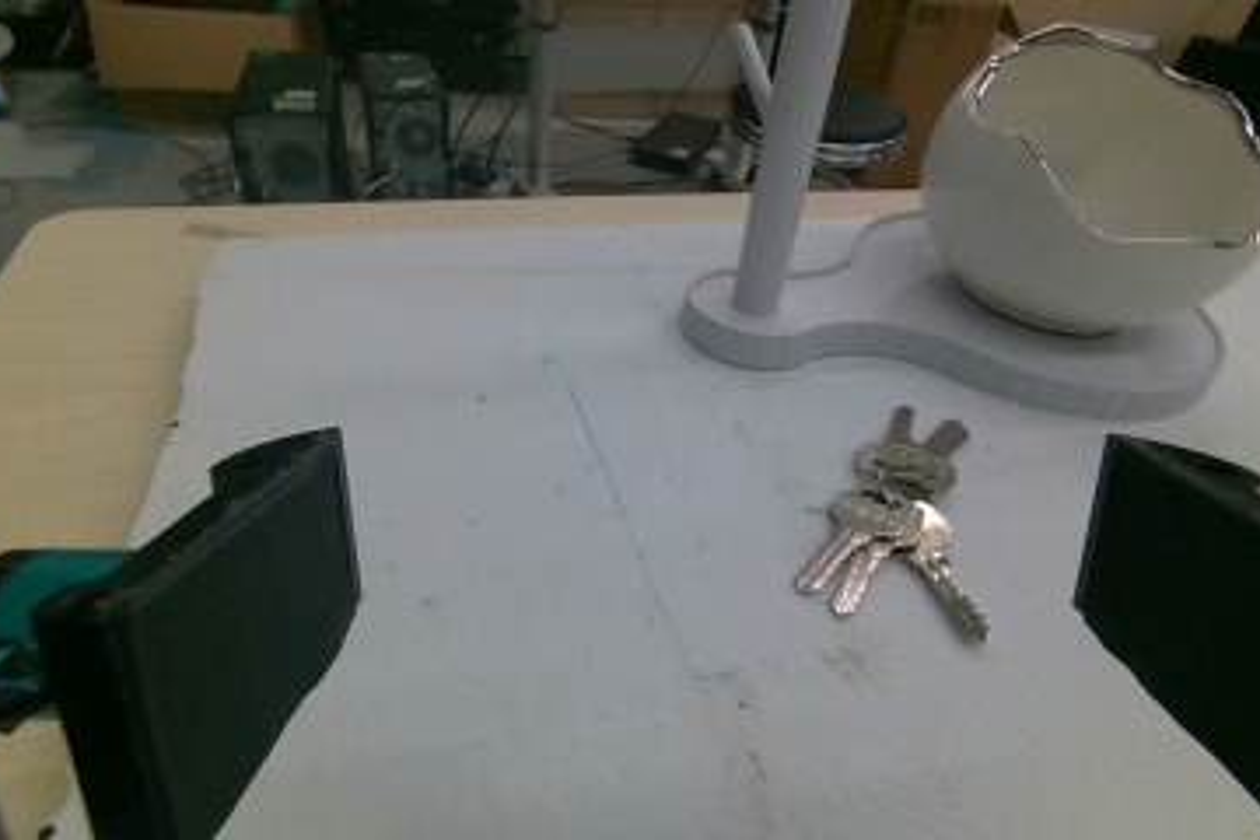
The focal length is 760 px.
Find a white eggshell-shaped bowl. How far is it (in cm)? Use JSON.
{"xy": [1104, 173], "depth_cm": 35.8}
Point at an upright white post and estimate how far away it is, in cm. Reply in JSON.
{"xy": [792, 159], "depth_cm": 27.6}
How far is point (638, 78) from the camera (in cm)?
200.9
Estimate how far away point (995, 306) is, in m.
0.330
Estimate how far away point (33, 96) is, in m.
2.239
